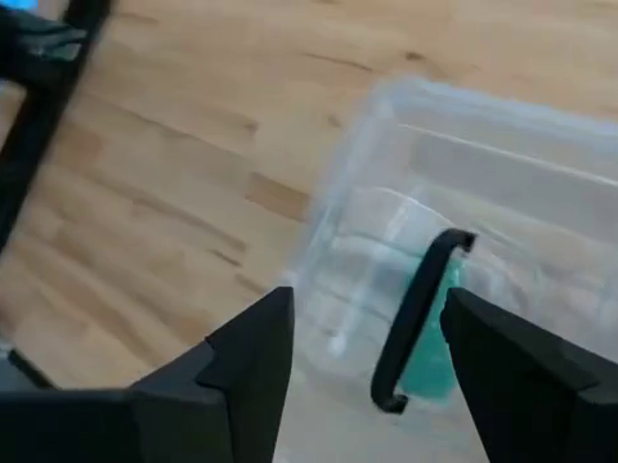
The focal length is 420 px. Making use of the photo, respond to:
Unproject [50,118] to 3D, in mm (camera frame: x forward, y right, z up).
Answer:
(623, -373, 163)

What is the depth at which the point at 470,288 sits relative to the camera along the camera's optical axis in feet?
1.16

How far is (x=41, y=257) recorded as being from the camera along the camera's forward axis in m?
0.59

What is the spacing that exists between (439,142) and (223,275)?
26.5cm

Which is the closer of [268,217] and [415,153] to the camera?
[415,153]

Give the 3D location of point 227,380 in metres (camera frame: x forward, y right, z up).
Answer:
(0.062, -0.012, -0.022)

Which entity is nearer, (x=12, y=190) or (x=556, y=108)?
(x=556, y=108)

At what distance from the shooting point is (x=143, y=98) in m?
0.56

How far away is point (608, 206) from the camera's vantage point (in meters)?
0.32

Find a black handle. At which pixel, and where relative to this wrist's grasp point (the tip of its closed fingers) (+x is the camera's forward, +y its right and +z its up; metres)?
[415, 320], offset (0.080, 0.032, -0.022)

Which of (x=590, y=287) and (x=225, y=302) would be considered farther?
(x=225, y=302)

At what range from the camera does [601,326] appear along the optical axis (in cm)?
30.6

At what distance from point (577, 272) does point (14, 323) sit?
0.69 meters

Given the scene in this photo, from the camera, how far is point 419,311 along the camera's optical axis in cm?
18.9

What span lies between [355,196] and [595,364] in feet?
1.16

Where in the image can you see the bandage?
(437, 354)

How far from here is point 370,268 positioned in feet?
1.29

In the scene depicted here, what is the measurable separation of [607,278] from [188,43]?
0.53 metres

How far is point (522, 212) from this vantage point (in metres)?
0.34
